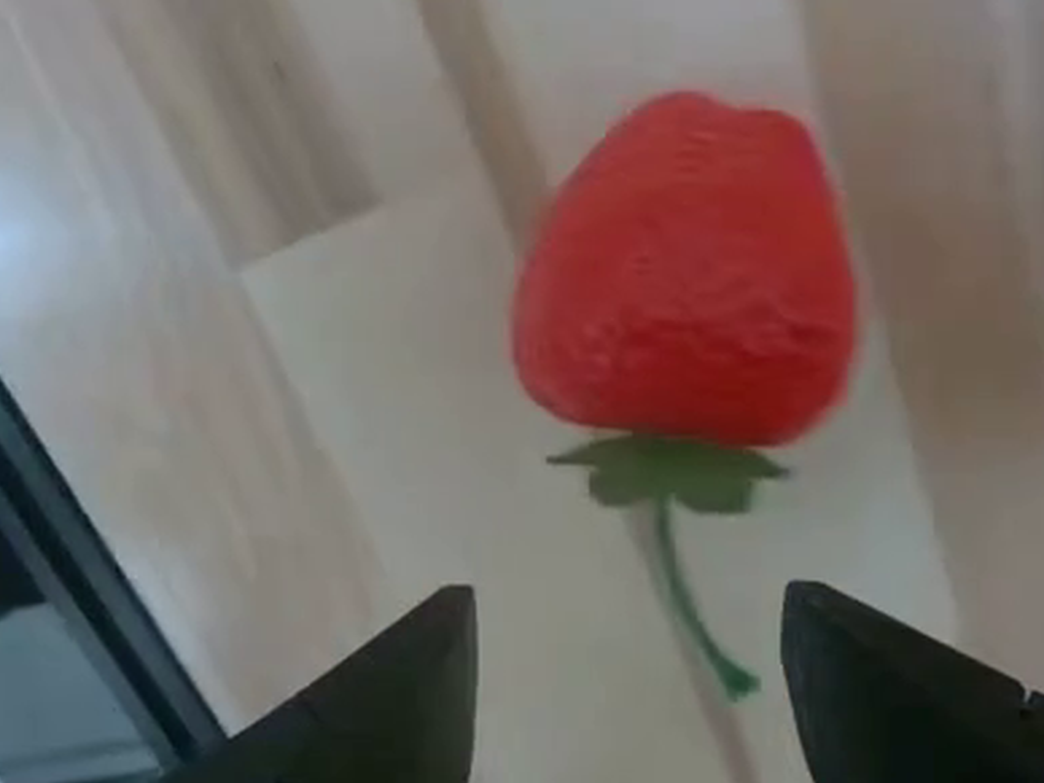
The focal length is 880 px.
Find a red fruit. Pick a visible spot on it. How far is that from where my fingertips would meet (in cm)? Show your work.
Where the fingertips would meet: at (633, 613), depth ≈ 10.9 cm
Red fruit: at (687, 297), depth ≈ 8.7 cm
Forward = object depth - fingertip depth = 8.7 - 10.9 = -2.2 cm
Right of the fingertips ≈ 0.3 cm
Down from the fingertips ≈ -3.5 cm
Total distance = √(forward² + right² + down²) = √((-2.2)² + 0.3² + (-3.5)²) = 4.1 cm
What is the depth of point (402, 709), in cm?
7.2
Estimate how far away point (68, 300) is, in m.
0.142
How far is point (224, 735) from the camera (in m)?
0.180
